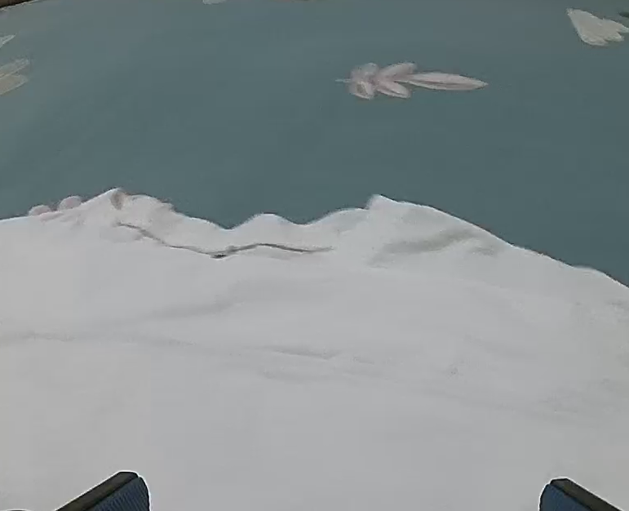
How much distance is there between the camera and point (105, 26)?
796 mm

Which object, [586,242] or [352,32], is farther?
[352,32]

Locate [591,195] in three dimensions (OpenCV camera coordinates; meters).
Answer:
(0.167, -0.041, 0.343)

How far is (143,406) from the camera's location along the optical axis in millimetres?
236

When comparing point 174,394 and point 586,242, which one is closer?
point 174,394

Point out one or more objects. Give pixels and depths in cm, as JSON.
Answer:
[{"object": "sheet", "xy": [450, 108], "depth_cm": 45.0}]

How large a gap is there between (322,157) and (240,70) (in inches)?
8.12

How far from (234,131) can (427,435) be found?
297 mm

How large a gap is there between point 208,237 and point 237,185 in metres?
0.063

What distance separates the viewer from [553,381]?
225mm

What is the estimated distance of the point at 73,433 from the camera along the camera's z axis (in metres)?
0.228

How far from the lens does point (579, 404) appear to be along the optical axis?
0.215 meters

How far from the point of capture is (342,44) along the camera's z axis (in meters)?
0.588

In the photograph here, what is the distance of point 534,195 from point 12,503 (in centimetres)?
31.7

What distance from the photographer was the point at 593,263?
292 mm

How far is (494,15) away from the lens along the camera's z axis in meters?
0.655

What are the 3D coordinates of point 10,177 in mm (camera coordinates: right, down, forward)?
(-241, -68, 438)

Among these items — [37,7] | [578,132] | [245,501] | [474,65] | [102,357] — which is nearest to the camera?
[245,501]
